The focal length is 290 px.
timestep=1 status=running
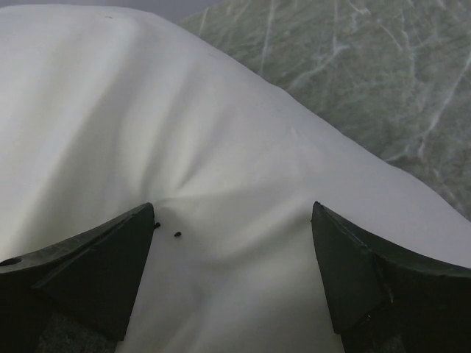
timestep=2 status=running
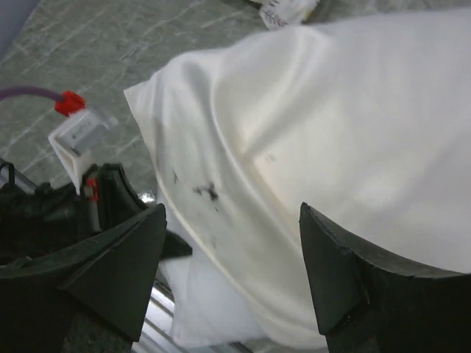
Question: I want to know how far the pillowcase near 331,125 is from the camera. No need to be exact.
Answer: around 23 centimeters

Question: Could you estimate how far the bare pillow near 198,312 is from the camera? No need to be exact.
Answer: around 29 centimeters

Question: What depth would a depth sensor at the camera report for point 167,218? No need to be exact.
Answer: around 30 centimeters

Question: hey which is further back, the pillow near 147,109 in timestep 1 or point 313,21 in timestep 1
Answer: point 313,21 in timestep 1

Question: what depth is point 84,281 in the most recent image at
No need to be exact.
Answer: around 7 centimeters

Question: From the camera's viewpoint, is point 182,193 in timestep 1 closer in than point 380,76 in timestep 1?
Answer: yes

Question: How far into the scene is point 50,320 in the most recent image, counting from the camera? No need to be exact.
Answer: around 6 centimeters

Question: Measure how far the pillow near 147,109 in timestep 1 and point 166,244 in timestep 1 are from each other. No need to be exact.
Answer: around 9 centimeters

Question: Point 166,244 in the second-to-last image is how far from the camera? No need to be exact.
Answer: around 16 centimeters

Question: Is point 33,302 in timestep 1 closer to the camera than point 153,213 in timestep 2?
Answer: yes

